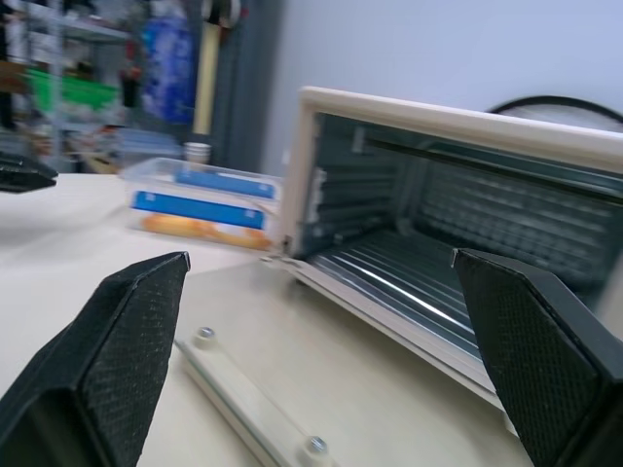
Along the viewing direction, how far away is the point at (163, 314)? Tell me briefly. Estimated at 8.4 centimeters.
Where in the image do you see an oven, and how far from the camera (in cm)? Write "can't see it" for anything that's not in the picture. (438, 223), 48.4 centimeters
